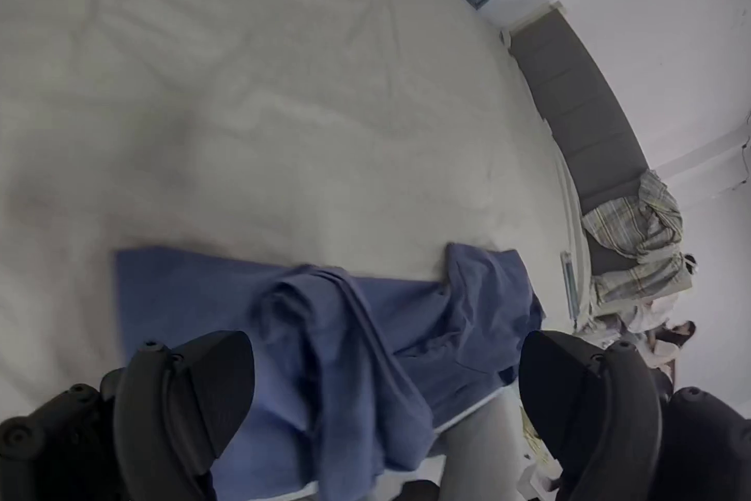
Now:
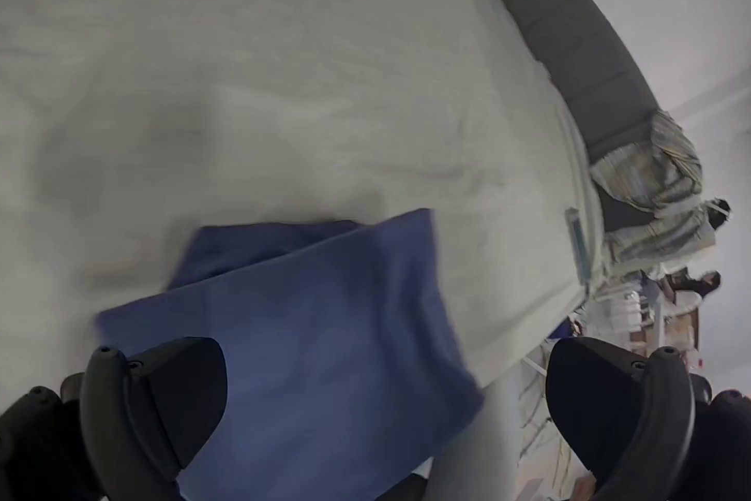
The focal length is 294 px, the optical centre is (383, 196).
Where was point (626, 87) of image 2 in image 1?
[619, 147]
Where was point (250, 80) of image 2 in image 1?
[352, 115]
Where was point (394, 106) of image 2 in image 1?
[445, 152]
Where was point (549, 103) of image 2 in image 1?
[550, 157]
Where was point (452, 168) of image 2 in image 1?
[483, 207]
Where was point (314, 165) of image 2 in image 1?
[397, 193]
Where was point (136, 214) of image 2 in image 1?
[269, 211]
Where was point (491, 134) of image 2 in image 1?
[508, 182]
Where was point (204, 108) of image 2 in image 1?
[321, 132]
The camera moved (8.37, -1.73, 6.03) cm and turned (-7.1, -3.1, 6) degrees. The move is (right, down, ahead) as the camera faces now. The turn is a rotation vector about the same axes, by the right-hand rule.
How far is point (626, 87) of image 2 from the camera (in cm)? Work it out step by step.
Match in image 1: (619, 147)
Lens distortion: too large to triangulate
Depth by eye ≈ 59.7 cm
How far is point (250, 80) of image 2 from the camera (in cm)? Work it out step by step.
Match in image 1: (352, 115)
Lens distortion: too large to triangulate
Depth by eye ≈ 21.5 cm
